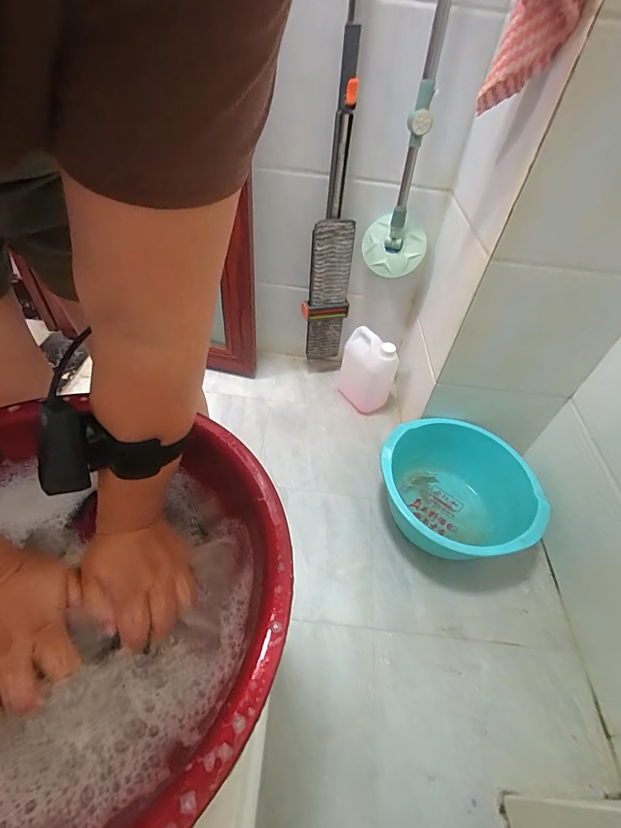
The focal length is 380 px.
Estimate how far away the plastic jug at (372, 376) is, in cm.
112.3
